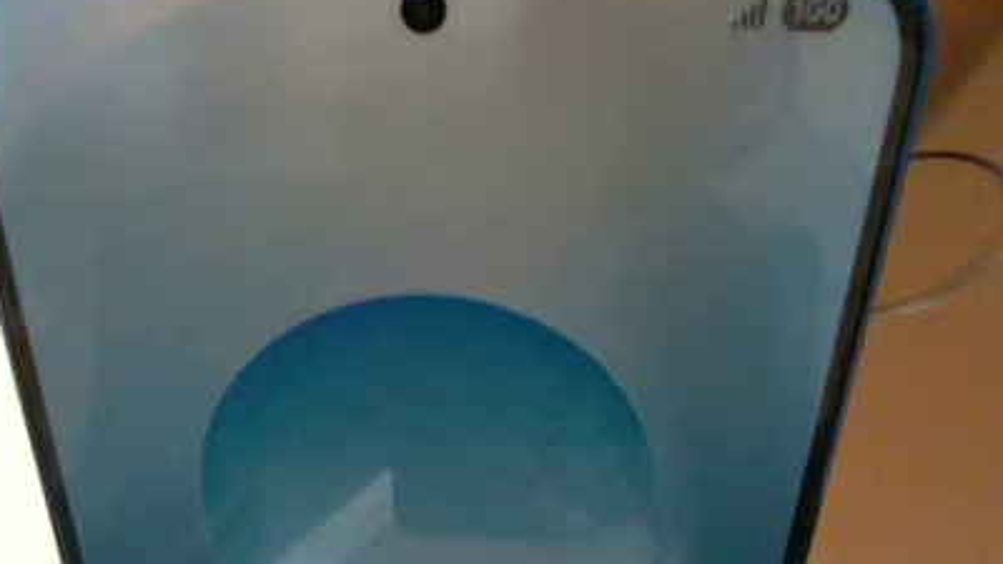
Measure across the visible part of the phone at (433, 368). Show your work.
Actual span: about 7.5 cm
Endpoints: (16, 368), (851, 368)
Span in pixels = 851 - 16 = 835 px
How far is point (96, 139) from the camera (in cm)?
6.6
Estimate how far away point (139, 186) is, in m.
0.07
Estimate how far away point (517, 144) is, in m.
0.06
